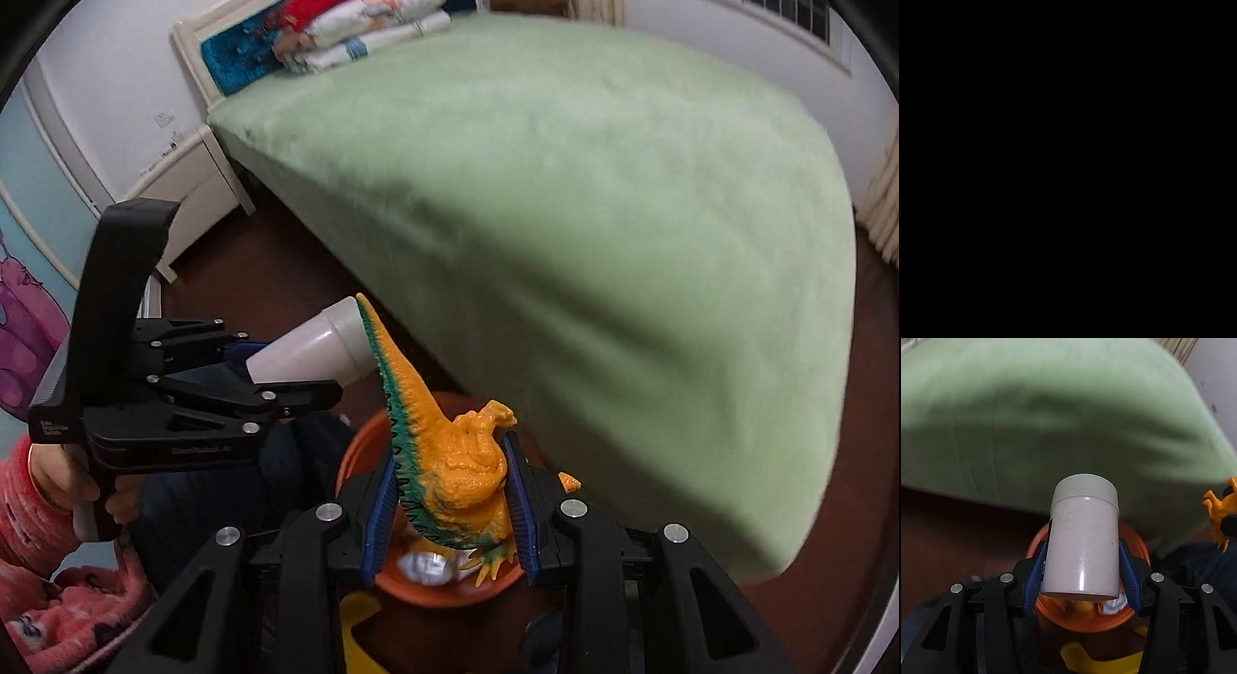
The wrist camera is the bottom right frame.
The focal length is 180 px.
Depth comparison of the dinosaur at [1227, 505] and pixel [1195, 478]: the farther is pixel [1195, 478].
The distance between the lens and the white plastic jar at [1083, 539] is 9.5 cm.
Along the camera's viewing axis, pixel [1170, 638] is 4.1 cm out.
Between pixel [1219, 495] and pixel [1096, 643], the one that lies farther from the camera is pixel [1096, 643].
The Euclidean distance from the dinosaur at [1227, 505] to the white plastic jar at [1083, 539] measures 13.4 cm.
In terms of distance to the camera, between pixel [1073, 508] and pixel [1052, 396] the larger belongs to pixel [1052, 396].
